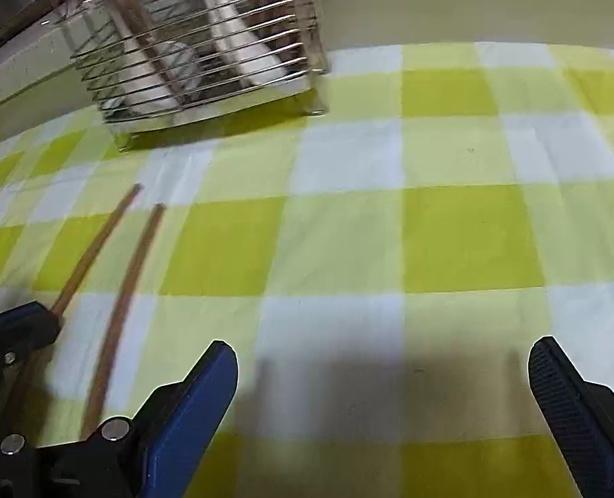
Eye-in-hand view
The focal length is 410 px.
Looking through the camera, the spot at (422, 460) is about 11.5 cm away.
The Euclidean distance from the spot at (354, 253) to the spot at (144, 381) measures 10.8 cm.
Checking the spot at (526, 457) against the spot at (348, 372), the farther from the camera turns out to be the spot at (348, 372).
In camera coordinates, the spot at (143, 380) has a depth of 16.1 cm.
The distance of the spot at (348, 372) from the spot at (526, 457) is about 6.9 cm.
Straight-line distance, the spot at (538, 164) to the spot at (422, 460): 14.9 cm.
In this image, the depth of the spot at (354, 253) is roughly 17.2 cm.
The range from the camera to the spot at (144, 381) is 16.0 cm.
